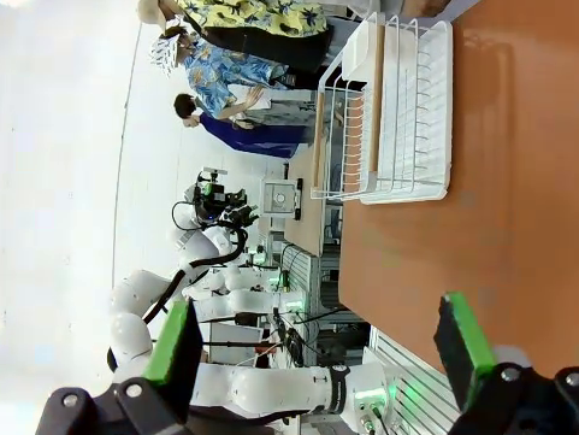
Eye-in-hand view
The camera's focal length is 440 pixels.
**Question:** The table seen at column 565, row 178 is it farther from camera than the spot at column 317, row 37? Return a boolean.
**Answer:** False

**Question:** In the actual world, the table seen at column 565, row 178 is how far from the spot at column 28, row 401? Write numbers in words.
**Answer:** Five hundred twenty-five centimetres.

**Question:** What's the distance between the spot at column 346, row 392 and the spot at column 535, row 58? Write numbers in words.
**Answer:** Ninety centimetres.

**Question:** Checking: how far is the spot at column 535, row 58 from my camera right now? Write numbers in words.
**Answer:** Forty-seven centimetres.

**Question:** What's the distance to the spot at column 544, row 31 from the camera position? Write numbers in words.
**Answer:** Forty-four centimetres.

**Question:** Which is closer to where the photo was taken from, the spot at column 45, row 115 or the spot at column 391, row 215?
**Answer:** The spot at column 391, row 215.

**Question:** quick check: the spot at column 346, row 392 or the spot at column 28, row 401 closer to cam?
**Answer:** The spot at column 346, row 392.

